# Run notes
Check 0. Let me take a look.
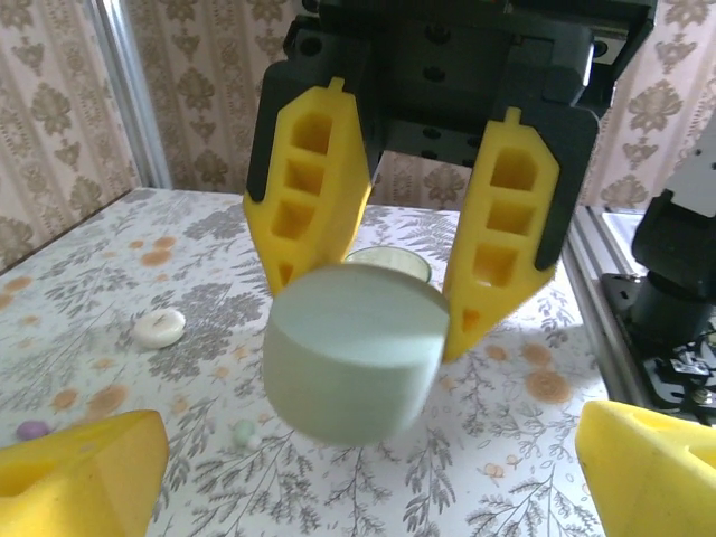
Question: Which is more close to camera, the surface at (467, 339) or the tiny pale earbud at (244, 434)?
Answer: surface at (467, 339)

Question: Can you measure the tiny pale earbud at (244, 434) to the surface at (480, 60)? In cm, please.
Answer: 32.2

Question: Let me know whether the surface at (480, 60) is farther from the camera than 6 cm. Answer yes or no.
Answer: yes

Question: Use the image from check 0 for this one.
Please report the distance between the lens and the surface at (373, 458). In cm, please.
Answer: 33.6

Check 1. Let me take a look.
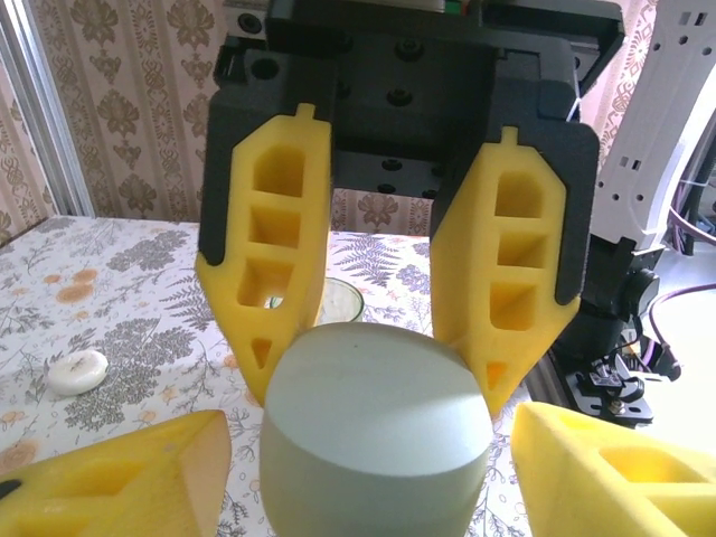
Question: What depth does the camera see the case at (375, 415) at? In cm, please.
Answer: 6.8

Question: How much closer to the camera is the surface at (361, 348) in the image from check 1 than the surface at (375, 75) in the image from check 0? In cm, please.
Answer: 3.7

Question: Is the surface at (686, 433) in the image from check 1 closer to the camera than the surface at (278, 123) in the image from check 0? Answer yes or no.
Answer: no

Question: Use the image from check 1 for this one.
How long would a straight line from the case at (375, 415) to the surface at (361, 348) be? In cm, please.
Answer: 2.1

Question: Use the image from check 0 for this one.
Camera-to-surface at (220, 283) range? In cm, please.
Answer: 53.0

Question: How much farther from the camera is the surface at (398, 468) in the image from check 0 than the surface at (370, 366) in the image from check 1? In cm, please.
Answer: 24.7

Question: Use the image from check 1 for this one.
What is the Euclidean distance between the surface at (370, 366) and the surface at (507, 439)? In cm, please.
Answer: 34.8

